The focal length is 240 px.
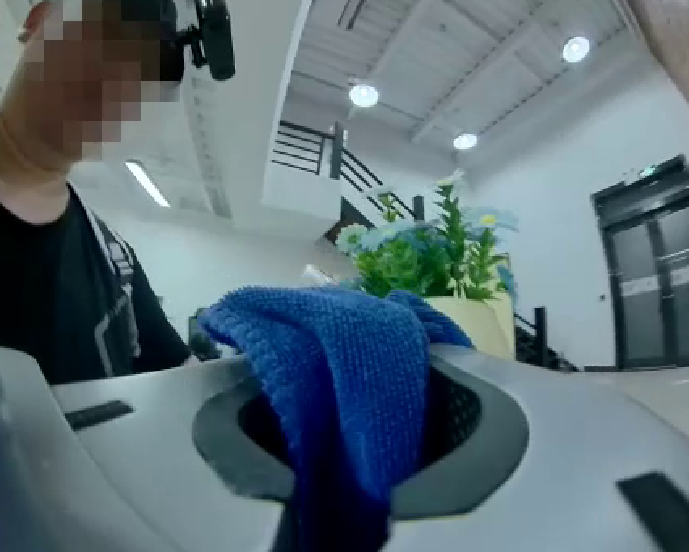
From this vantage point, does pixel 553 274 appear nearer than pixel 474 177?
Yes

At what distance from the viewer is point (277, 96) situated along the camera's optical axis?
47.24 inches

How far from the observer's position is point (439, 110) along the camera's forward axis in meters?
4.478

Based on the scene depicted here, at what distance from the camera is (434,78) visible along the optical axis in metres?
3.796

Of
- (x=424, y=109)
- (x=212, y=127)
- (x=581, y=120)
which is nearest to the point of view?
(x=212, y=127)

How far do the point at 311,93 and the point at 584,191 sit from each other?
6.083 m

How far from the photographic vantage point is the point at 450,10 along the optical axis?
7.541 ft

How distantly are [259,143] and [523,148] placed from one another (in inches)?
221.61

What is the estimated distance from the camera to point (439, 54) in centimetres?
320.3

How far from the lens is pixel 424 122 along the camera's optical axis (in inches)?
197.49

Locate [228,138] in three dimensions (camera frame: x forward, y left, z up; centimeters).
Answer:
(161.9, 92.8, 101.9)

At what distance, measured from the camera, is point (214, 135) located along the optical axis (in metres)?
2.092

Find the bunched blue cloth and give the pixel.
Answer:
(335, 379)

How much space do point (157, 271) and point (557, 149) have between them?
7.706m

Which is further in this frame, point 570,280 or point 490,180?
point 490,180

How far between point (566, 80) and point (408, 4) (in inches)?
148.04

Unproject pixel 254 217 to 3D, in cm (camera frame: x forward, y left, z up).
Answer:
(332.0, 128.4, 78.7)

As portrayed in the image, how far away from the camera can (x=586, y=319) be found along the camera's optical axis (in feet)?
10.506
